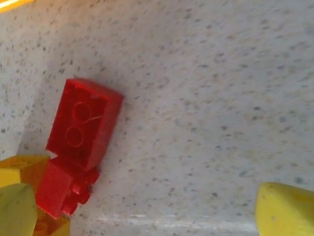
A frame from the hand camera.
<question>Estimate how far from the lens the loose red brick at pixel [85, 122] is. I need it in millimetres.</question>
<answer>It's 186 mm away.</answer>
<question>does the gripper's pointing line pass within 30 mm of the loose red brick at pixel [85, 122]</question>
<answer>No.</answer>
